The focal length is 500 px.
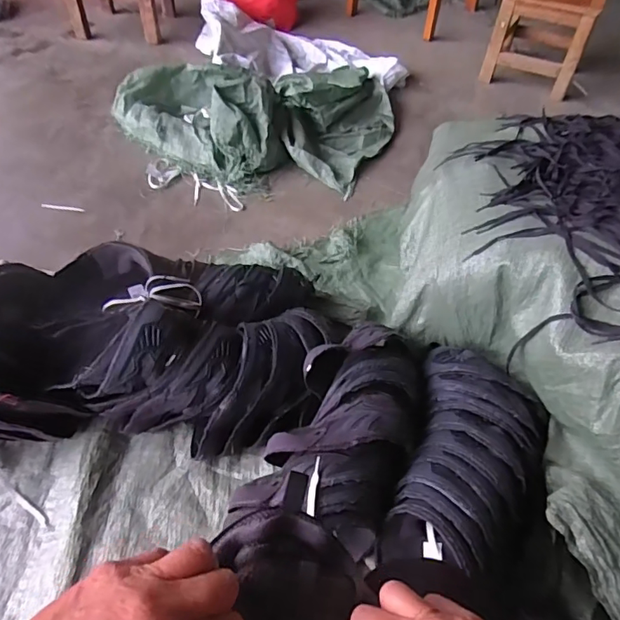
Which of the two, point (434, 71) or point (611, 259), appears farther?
point (434, 71)

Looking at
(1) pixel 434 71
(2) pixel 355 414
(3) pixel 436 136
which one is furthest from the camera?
(1) pixel 434 71

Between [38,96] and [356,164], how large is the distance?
3.389 ft

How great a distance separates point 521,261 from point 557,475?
31.7 centimetres

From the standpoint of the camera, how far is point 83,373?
0.72m

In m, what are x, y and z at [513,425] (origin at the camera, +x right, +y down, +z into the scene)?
(0.303, 0.172, 0.749)

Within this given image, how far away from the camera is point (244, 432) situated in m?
0.79

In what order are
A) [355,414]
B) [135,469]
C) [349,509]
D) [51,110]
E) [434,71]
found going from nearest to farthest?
[349,509], [355,414], [135,469], [51,110], [434,71]

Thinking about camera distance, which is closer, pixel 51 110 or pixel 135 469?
pixel 135 469

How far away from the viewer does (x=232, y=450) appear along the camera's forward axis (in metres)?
0.79

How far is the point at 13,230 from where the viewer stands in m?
1.19

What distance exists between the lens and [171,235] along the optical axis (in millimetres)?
1180

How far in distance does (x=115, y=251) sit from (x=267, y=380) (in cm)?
39.8

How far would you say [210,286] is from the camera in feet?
2.93

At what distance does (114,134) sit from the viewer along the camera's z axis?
1473 mm

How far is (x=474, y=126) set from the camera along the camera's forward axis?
3.636 ft

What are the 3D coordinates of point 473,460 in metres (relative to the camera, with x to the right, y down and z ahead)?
(0.225, 0.207, 0.692)

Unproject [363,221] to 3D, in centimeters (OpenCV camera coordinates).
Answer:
(13.3, -21.9, 124.6)

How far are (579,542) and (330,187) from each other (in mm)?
975

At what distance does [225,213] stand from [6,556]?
2.704 ft

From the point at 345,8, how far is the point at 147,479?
7.160 ft

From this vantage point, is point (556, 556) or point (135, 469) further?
point (135, 469)

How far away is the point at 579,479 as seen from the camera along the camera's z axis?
684 mm
